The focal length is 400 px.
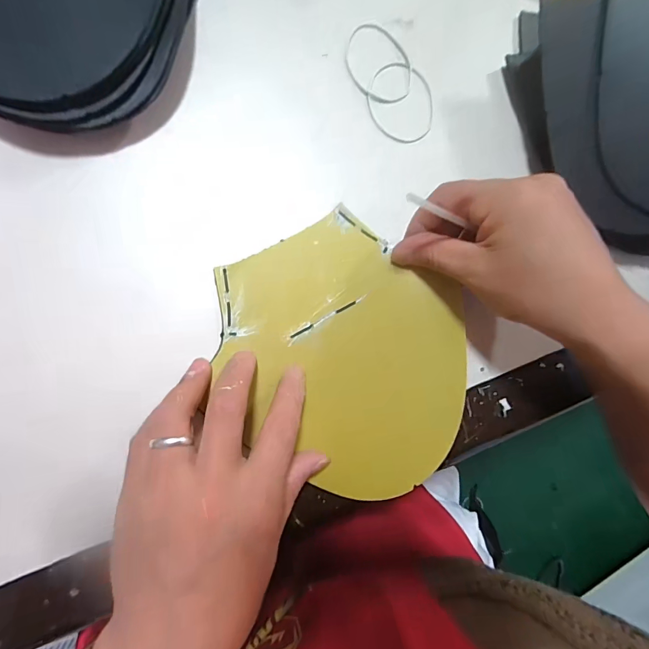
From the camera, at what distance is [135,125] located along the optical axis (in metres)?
0.249

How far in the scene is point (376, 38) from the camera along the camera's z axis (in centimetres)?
27.7

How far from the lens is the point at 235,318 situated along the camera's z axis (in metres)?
0.246

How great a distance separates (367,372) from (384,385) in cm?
1.5

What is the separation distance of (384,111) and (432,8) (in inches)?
3.67

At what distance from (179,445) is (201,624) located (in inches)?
3.04

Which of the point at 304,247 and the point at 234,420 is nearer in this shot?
the point at 234,420

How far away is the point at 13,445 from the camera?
233mm

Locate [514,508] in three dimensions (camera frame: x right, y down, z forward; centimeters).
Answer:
(52.7, 51.0, 109.6)

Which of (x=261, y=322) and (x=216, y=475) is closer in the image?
(x=216, y=475)

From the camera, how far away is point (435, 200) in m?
0.236

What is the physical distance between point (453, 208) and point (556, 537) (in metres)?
1.139

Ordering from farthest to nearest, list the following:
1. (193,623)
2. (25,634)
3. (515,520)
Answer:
(515,520), (25,634), (193,623)

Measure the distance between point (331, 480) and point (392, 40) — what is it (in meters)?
0.307

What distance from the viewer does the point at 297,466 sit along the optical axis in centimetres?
22.9

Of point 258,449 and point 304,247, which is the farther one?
point 304,247

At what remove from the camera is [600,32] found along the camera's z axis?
25.2cm

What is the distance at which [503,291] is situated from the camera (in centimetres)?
21.2

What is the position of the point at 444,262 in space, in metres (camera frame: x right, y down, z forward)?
(0.071, -0.037, 0.234)

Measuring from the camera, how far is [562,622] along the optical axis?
0.172m

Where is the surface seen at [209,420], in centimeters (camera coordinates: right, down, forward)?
(-5.7, 4.8, 19.6)

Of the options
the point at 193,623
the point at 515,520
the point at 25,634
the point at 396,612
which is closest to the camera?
the point at 193,623

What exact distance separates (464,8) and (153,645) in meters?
0.431
